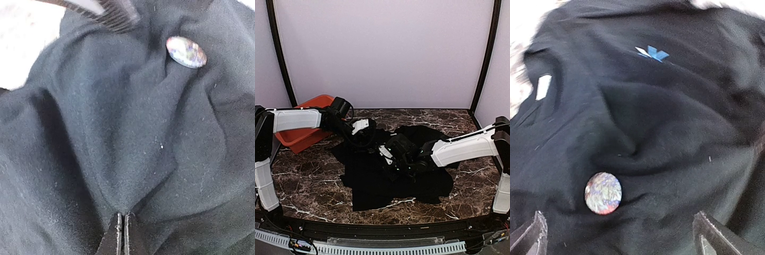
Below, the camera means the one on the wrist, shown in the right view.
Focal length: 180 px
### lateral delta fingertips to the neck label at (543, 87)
left: 4.2 inches

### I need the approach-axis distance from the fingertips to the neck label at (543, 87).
7.2 inches

